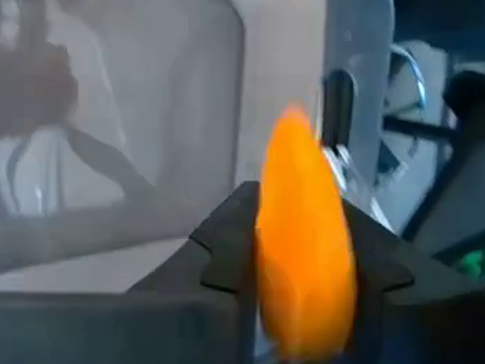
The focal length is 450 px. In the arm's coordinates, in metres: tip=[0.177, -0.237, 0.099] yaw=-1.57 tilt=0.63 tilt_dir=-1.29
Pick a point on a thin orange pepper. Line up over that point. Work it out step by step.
Thin orange pepper: at (305, 236)
Going straight down, the gripper lands at: (128, 133)
Gap right in the picture ≈ -0.021 m, ignoring height (the point only appears right of the landing spot because of the viewpoint)
Gap up in the picture ≈ 0.008 m, ignoring height (the point only appears below the landing spot because of the viewpoint)
Picture right, in the arm's axes = (cos(yaw), sin(yaw)) = (cos(-1.57), sin(-1.57)) = (0.001, -1.000)
Picture up, in the arm's axes = (-sin(yaw), cos(yaw)) = (1.000, 0.001)
Move = gap right × picture right + gap up × picture up = -0.021 × (0.001, -1.000) + 0.008 × (1.000, 0.001) = (0.008, 0.021) m
Target = tip + move = (0.177, -0.237) + (0.008, 0.021) = (0.185, -0.216) m
Length of the move = √(0.008² + 0.021²) = 0.022 m
Lined up before moving (within 0.02 m)? 0.022 ≥ 0.02, so no
